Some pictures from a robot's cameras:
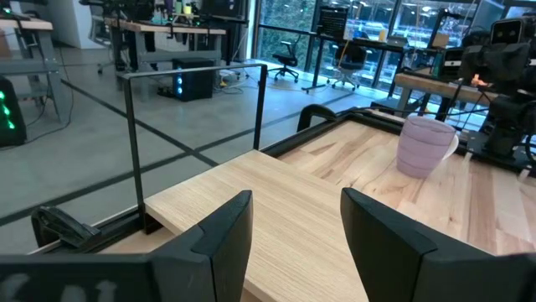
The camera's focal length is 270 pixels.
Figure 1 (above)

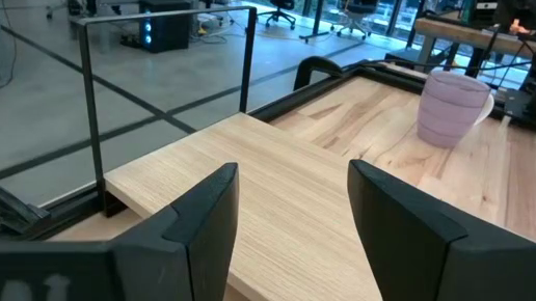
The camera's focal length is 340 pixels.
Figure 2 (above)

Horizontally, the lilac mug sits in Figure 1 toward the right.
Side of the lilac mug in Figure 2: right.
